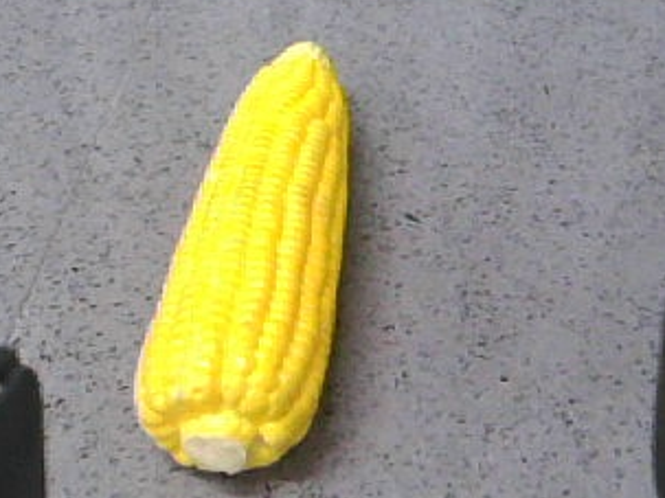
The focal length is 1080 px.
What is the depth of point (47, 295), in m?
0.353
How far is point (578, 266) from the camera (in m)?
0.368
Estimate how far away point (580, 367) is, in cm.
33.5
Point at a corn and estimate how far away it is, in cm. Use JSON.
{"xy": [233, 365], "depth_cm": 27.9}
